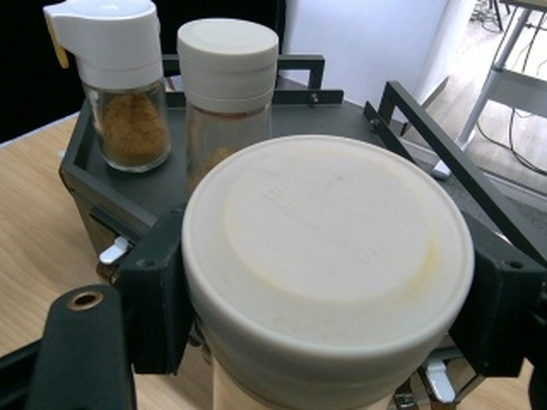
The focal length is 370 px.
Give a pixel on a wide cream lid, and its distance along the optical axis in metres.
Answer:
(327, 257), 0.068 metres

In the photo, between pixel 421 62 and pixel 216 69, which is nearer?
pixel 216 69

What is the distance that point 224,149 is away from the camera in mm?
223

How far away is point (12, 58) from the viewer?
101.6 cm

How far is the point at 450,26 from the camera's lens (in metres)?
1.778

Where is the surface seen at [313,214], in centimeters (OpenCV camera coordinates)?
(0.8, 0.2, 7.5)

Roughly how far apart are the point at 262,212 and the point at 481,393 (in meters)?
0.324

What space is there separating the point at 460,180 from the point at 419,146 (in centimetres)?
172.7

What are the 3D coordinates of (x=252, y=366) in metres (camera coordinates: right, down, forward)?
(-0.004, 0.028, 0.064)

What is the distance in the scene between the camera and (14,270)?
1.176 feet

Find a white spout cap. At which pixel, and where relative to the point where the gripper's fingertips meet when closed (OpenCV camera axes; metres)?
[122,81], offset (-0.111, -0.089, 0.135)

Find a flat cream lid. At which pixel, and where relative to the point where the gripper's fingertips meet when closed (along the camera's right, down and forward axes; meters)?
(226, 81), offset (-0.034, -0.071, 0.080)

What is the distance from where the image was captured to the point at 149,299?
69mm

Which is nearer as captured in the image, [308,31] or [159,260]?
[159,260]

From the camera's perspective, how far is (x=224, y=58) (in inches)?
7.27

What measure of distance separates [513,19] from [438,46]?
0.331 m

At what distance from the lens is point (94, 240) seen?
12.52 inches

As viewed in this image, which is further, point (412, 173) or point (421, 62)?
point (421, 62)

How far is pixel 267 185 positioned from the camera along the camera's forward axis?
80 millimetres

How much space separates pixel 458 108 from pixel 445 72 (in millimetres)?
251
